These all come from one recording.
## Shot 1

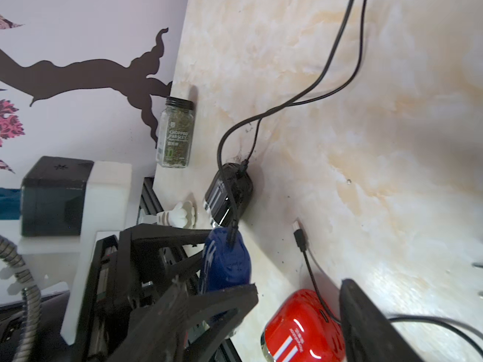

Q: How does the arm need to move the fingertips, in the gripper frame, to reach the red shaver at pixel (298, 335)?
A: It needs 2 cm right, 11 cm down and 5 cm forward.
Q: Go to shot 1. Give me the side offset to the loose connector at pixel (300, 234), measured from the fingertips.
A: 3 cm right, roughly.
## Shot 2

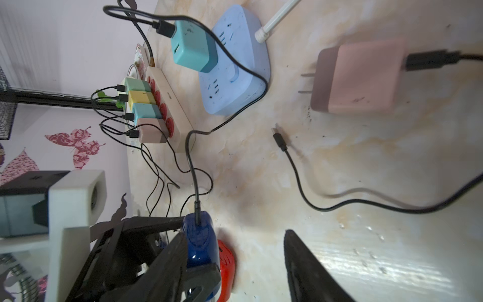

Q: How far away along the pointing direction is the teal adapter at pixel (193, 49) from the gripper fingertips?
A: The teal adapter at pixel (193, 49): 14 cm.
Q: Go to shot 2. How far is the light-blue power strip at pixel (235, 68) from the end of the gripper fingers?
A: About 15 cm.
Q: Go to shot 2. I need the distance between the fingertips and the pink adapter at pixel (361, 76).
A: I estimate 12 cm.
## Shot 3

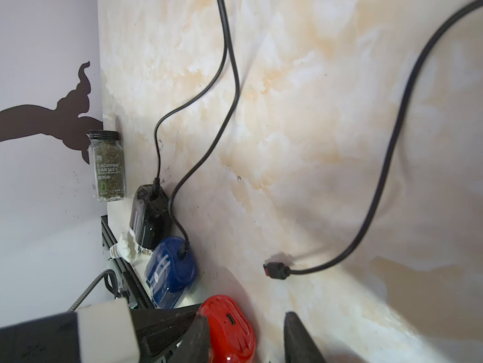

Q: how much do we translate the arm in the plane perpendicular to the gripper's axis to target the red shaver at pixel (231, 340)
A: Translate 1 cm left and 6 cm down.
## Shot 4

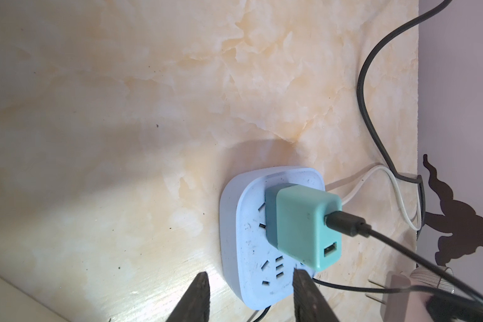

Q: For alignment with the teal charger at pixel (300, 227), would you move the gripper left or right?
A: Right, no doubt.
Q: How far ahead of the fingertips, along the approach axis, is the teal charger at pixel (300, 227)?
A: 3 cm ahead.
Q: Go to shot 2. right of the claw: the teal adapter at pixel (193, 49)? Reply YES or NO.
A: NO
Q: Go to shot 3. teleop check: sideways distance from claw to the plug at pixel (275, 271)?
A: Best guess: 2 cm right.
